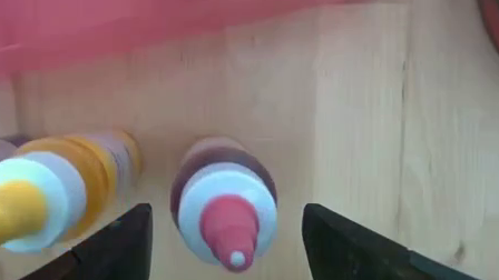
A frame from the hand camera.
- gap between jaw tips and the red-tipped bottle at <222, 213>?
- 2.5 centimetres
